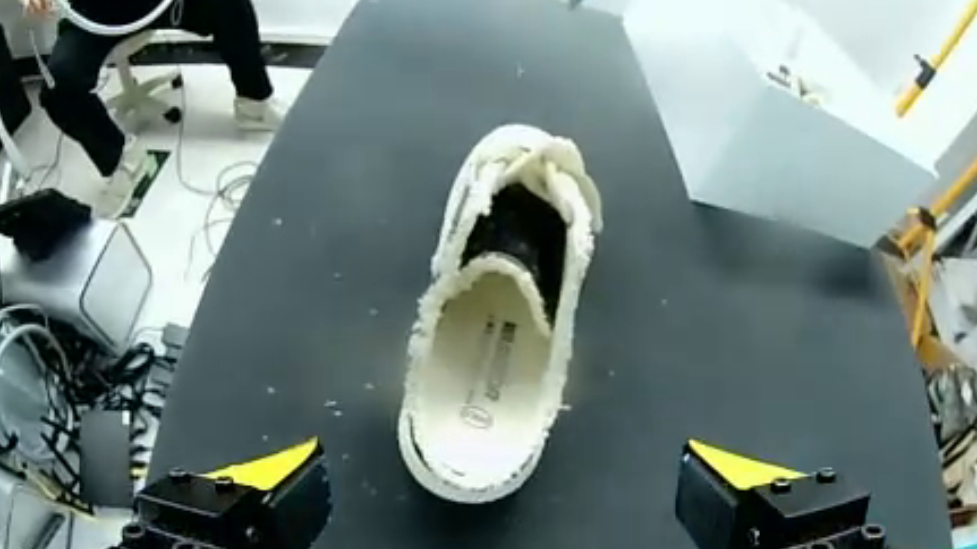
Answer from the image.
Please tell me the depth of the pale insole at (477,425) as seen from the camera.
233 mm.
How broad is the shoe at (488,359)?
71 mm.
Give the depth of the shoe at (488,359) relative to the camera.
257 mm.
